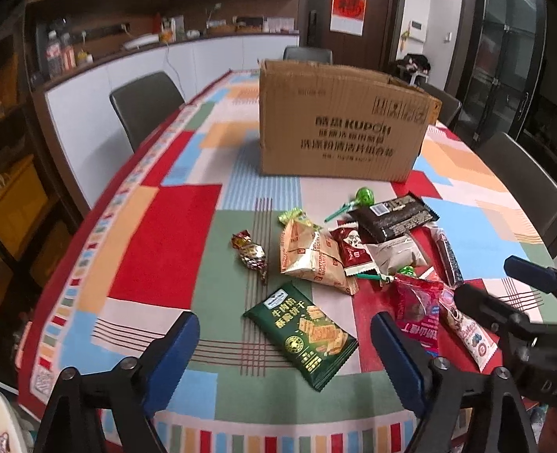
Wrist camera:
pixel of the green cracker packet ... (304,335)
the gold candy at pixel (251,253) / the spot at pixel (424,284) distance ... 16.7 centimeters
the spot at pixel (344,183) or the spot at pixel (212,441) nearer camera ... the spot at pixel (212,441)
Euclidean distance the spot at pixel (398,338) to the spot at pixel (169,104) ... 108.1 centimeters
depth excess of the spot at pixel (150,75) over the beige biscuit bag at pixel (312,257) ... 54.9 centimeters
